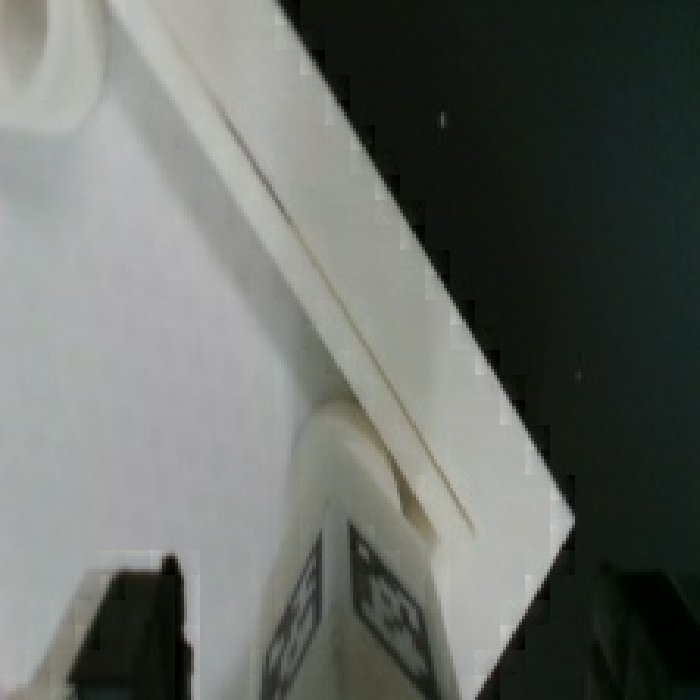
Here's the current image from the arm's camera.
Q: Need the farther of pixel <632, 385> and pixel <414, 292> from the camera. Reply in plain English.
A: Pixel <632, 385> is more distant.
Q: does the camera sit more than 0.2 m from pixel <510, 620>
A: No
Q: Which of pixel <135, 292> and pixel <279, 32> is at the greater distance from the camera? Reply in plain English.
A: Pixel <135, 292> sits farther back.
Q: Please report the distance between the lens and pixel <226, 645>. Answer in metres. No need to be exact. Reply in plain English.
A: Approximately 0.16 m.
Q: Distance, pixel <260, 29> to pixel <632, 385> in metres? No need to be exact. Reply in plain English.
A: About 0.13 m, straight-line.
